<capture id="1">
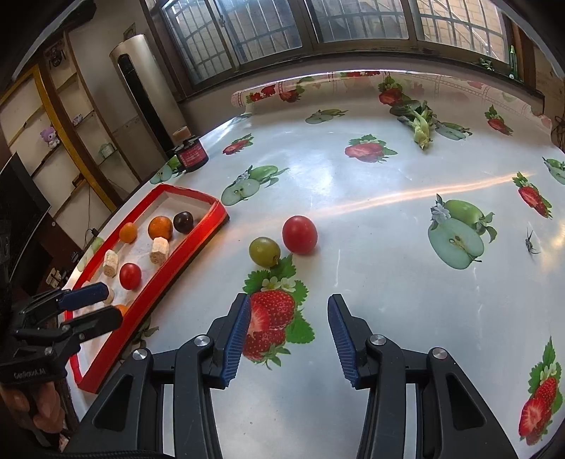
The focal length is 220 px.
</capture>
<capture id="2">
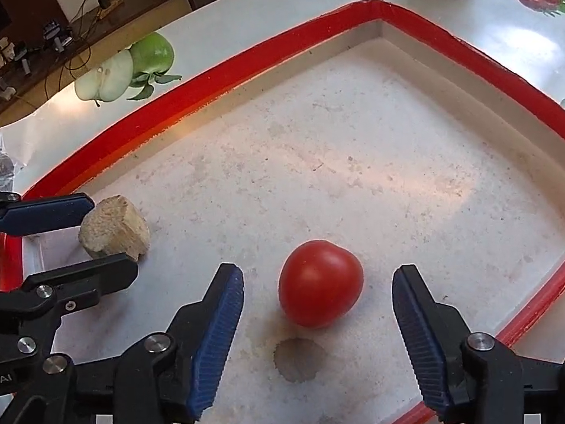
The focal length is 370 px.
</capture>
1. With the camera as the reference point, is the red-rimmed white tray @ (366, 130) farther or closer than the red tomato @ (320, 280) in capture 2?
Farther.
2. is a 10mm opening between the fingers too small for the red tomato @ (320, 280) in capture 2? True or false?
True.
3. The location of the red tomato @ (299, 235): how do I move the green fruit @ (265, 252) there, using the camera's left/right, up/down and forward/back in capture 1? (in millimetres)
Right: 28mm; up: 14mm; back: 6mm.
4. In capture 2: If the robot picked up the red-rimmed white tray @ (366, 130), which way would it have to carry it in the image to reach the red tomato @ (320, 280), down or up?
Down.
